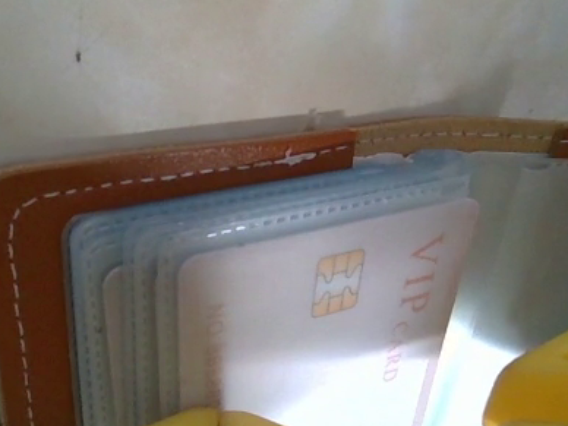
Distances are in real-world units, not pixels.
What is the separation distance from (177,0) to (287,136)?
0.085 feet

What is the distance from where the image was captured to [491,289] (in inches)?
5.19

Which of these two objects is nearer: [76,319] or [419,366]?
[76,319]

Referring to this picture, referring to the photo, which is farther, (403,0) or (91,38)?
(403,0)

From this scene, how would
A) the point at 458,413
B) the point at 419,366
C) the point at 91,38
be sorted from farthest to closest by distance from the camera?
the point at 458,413
the point at 419,366
the point at 91,38

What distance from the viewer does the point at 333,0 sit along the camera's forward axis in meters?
0.085

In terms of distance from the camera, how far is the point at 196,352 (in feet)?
0.273

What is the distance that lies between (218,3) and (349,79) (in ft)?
0.088

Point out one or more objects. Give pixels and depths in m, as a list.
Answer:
- pale credit card [341, 311]: 0.096 m

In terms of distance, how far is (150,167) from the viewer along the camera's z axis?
7.5cm

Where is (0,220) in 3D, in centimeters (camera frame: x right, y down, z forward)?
(-3.4, 0.1, 6.5)

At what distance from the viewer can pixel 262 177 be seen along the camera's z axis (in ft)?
0.281

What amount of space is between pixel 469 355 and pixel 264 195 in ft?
0.257

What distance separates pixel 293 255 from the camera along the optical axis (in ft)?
0.281

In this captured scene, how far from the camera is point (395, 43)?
0.311 ft

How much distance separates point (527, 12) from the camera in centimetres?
11.0

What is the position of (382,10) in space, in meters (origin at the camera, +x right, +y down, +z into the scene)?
(0.015, -0.031, 0.091)

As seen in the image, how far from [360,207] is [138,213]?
0.035 meters
